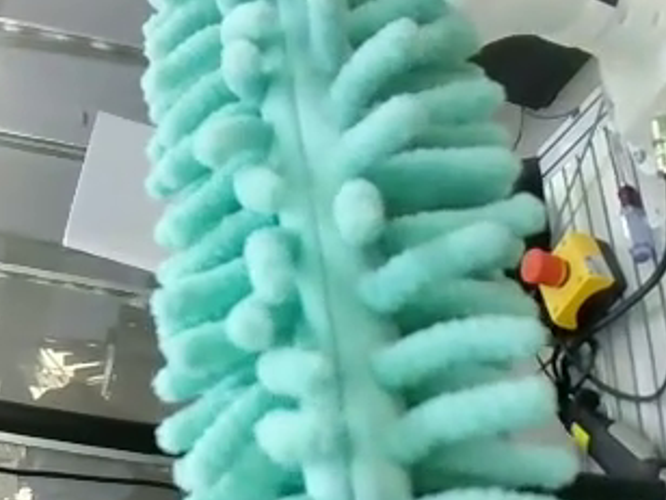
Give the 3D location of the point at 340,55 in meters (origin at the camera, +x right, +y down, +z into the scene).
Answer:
(0.001, -0.028, 0.113)

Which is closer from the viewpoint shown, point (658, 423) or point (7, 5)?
point (658, 423)

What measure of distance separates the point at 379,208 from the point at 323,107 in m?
0.018

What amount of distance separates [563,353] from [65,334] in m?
2.066

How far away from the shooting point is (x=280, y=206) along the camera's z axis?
0.109 meters

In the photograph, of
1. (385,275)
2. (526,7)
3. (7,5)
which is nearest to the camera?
(385,275)

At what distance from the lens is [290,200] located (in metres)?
0.108

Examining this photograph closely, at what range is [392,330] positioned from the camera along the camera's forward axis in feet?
0.344

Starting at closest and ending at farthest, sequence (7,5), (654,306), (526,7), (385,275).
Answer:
(385,275), (526,7), (654,306), (7,5)

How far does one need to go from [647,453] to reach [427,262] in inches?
25.20

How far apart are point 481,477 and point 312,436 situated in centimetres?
2.4

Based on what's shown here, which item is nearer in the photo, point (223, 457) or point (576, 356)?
point (223, 457)

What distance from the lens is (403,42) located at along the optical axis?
112 millimetres

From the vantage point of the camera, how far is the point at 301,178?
109 millimetres

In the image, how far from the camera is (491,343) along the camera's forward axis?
0.335ft

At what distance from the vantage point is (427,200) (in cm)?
11.1

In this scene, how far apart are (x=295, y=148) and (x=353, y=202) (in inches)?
0.50

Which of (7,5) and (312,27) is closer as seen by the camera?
(312,27)

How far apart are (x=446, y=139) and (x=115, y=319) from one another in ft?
8.588

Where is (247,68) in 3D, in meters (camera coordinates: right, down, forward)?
(-0.012, -0.026, 0.112)

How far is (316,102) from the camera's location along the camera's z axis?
0.112 metres

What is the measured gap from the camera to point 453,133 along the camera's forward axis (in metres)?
0.114

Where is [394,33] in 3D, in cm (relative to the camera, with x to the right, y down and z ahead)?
(0.9, -3.2, 11.2)
